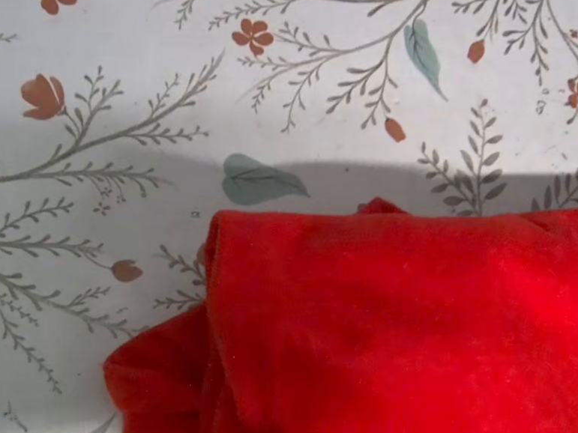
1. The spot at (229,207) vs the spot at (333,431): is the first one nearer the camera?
no
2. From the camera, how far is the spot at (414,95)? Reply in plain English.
214 millimeters, roughly.
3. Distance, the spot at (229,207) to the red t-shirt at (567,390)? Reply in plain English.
Around 120 millimeters.
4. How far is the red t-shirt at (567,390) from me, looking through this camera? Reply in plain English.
156 millimeters or so.
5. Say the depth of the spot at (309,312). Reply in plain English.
Around 145 millimeters.
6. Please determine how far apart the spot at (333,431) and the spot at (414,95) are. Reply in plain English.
roughly 131 millimeters
